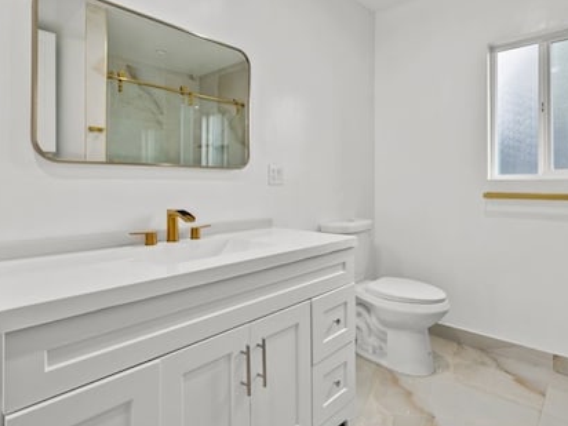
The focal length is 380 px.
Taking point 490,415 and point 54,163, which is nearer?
point 54,163

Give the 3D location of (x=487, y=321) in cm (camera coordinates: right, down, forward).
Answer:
(124, 65, 230)

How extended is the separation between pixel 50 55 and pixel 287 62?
3.82ft

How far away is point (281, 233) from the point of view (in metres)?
1.74

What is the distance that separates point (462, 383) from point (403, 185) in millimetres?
1229

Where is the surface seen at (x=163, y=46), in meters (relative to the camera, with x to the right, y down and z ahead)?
(-0.48, -0.67, 1.47)

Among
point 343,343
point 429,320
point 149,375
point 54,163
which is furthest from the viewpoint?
point 429,320

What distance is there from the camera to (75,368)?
2.71ft

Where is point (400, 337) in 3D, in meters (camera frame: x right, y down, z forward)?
(0.63, 0.66, 2.06)

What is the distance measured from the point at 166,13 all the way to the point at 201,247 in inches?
37.5

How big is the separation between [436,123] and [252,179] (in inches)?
52.8

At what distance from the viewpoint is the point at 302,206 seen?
2.14m

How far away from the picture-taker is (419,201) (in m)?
2.50

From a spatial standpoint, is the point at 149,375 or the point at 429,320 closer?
the point at 149,375

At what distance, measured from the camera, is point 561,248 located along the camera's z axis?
1996mm

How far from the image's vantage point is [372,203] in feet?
8.95

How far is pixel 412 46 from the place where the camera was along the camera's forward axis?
2460mm

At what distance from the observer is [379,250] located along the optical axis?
2.73 m

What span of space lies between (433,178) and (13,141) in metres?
2.21

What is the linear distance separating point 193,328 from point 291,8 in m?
1.77

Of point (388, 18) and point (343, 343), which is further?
point (388, 18)

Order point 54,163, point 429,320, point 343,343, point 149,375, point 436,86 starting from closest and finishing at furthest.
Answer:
point 149,375, point 54,163, point 343,343, point 429,320, point 436,86

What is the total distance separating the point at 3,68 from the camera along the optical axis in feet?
3.65
